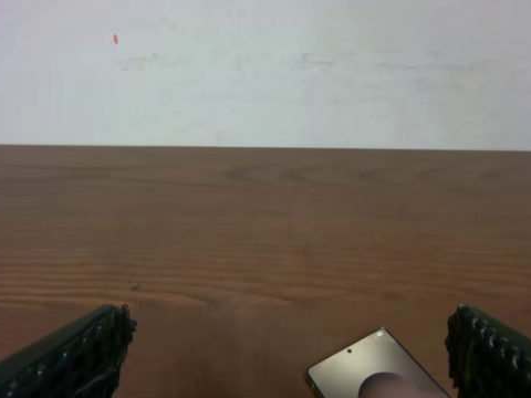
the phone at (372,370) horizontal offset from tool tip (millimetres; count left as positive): -59
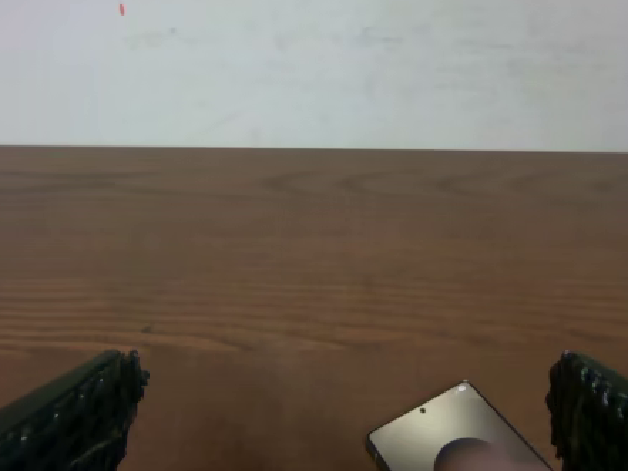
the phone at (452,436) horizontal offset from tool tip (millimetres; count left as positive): -59
